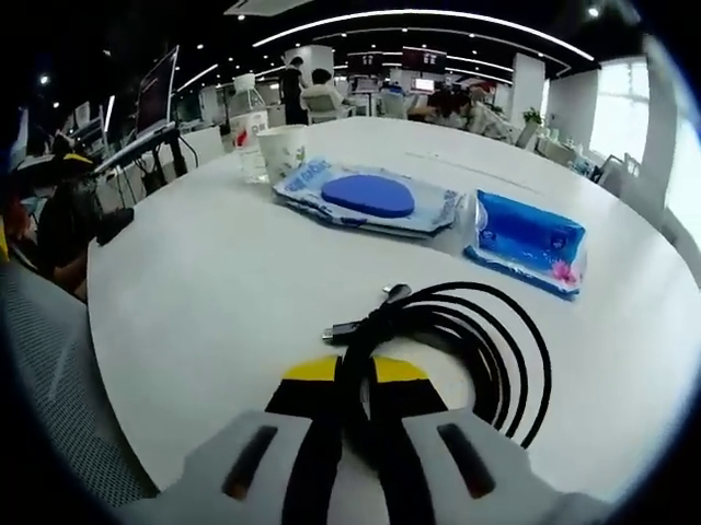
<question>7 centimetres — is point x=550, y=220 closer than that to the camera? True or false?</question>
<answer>false</answer>
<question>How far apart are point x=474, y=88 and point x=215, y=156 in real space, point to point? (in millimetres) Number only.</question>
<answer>5445</answer>
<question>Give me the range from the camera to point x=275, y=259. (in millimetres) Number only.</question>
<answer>191</answer>
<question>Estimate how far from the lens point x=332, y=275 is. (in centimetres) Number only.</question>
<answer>17.7</answer>
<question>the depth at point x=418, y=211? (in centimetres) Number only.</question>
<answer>23.5</answer>
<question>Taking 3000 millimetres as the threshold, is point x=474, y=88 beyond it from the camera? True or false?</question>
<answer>true</answer>
